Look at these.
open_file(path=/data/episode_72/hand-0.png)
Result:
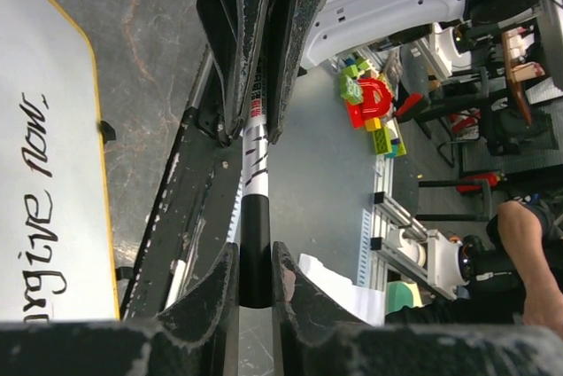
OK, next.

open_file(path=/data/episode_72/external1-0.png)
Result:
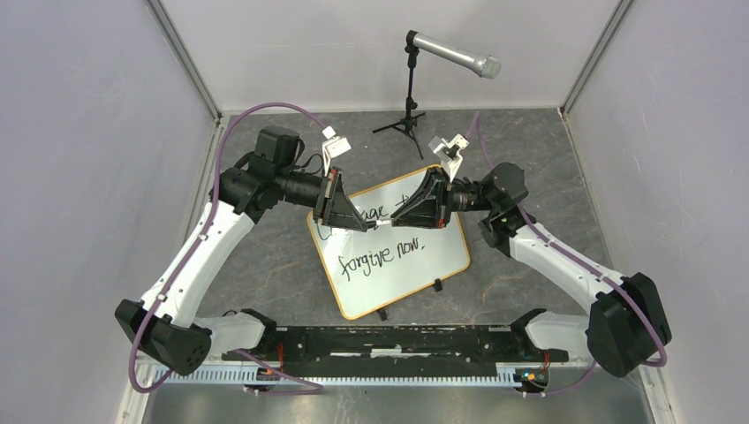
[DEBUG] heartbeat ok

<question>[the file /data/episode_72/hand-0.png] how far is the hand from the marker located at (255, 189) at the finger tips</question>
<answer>2.3 cm</answer>
